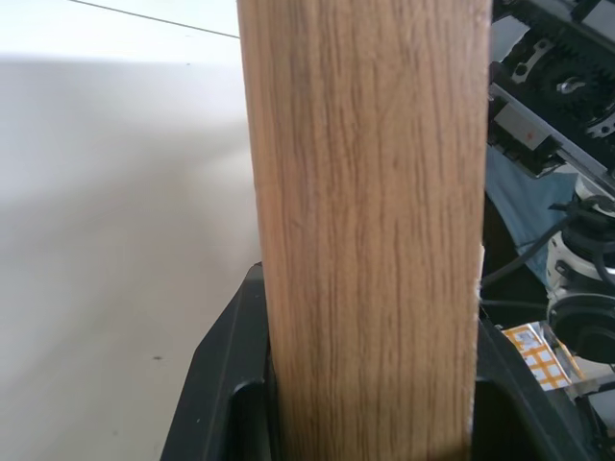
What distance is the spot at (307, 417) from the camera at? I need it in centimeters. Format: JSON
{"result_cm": 6.1}
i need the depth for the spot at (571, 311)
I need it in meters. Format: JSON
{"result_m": 0.298}
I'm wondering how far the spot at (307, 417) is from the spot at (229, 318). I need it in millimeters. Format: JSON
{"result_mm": 23}
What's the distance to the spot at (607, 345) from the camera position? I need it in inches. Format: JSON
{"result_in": 11.4}
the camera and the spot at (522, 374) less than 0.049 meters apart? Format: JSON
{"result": false}
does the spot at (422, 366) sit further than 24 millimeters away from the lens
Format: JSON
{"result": true}
